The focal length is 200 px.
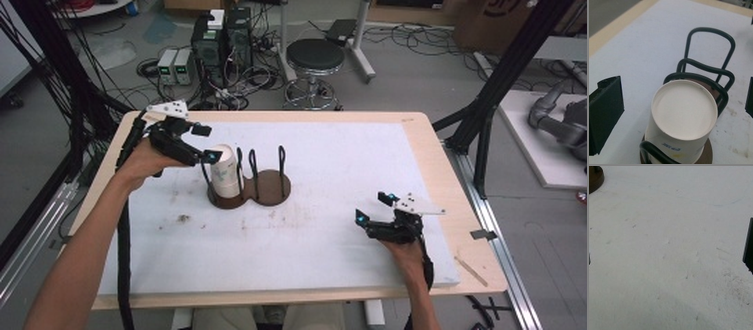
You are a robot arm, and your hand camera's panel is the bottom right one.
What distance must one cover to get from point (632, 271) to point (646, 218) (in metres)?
0.073

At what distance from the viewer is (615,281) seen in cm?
15.3

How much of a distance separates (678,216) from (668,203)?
0.028 m

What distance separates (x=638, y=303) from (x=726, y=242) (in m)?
0.096

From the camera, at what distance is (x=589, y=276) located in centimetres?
15.6

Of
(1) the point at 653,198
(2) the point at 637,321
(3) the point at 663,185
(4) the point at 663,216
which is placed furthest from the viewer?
(3) the point at 663,185

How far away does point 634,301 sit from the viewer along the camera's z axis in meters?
0.142

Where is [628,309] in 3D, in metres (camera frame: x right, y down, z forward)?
(-0.029, 0.042, 0.138)

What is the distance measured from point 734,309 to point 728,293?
0.012 meters

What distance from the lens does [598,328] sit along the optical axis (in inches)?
4.99

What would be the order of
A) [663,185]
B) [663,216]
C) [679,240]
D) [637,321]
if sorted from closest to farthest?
[637,321] → [679,240] → [663,216] → [663,185]

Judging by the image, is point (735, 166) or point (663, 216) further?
point (735, 166)

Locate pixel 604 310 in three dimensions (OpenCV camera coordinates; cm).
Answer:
(-4.6, 4.3, 13.6)

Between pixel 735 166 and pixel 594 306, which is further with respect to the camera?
pixel 735 166

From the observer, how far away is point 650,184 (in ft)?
0.893

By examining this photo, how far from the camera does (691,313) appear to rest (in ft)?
0.450

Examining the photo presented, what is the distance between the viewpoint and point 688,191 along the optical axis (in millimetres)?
256

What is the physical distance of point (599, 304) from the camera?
0.139 metres

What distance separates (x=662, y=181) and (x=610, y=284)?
7.02 inches

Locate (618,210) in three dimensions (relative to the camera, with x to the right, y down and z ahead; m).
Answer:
(-0.060, -0.043, 0.225)

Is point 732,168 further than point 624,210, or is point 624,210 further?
point 732,168

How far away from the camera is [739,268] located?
0.166 m

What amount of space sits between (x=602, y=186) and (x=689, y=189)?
11.8 cm
